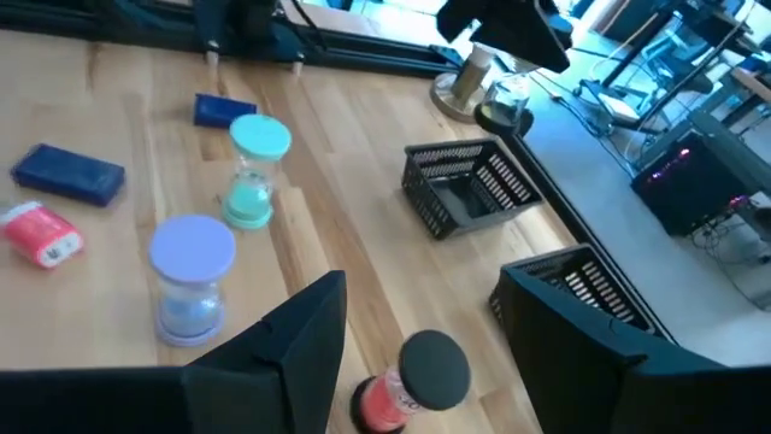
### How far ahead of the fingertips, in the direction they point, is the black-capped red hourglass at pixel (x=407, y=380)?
~3.1 in

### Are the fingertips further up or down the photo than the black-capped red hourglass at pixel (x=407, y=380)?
up

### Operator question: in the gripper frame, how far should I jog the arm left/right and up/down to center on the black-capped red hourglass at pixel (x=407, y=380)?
0.1 in left, 4.3 in down

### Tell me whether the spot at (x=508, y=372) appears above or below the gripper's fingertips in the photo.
below

